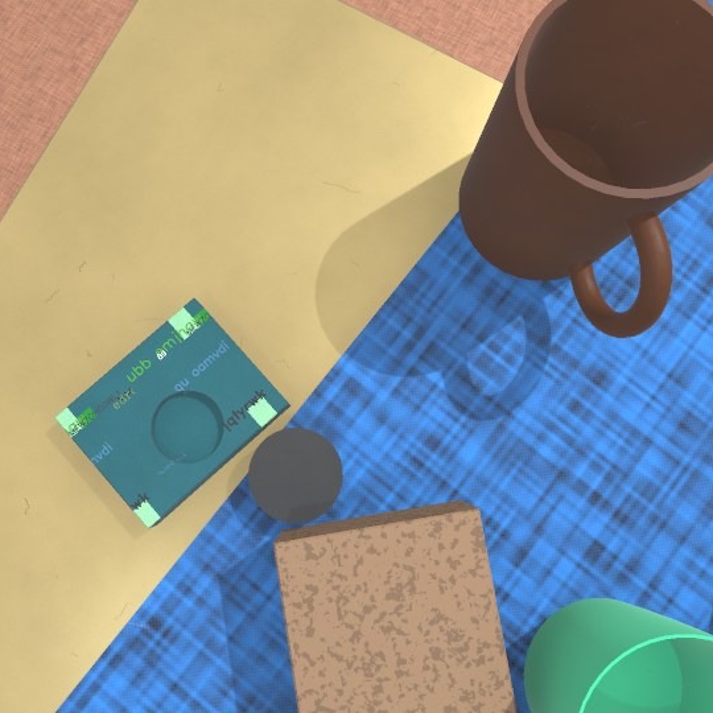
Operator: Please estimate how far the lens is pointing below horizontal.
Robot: 83 deg.
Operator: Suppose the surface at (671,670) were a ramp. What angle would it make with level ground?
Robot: 0 deg.
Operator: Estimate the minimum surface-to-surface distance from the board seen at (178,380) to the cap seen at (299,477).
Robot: 0.2 inches.
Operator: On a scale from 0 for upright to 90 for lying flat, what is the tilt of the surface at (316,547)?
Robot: 90 deg.
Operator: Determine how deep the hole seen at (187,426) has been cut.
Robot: 0.2 inches.
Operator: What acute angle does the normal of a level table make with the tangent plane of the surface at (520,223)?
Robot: 0 deg.
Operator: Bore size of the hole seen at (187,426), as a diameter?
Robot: 1.2 inches.
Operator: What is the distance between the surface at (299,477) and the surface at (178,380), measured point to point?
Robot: 2.6 inches.
